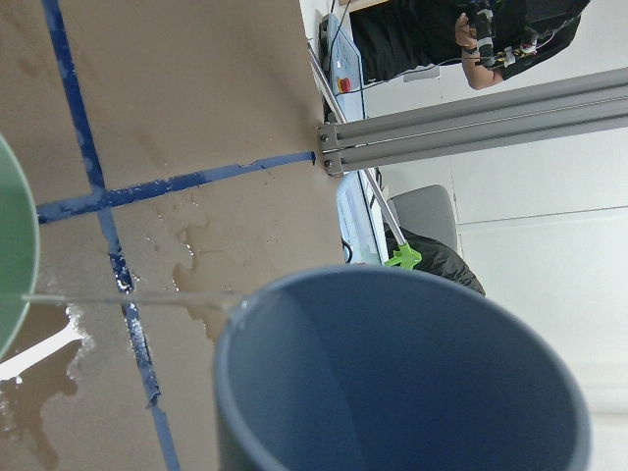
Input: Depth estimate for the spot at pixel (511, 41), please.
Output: 118.7 cm.
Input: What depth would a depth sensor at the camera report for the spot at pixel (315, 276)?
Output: 14.5 cm.
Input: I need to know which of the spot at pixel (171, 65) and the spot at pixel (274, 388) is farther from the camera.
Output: The spot at pixel (171, 65).
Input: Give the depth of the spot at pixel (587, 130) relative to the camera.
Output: 49.3 cm.
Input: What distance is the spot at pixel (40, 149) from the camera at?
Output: 22.8 cm.
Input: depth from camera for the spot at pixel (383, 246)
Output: 118.4 cm.
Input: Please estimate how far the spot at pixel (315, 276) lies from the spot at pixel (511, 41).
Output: 127.2 cm.
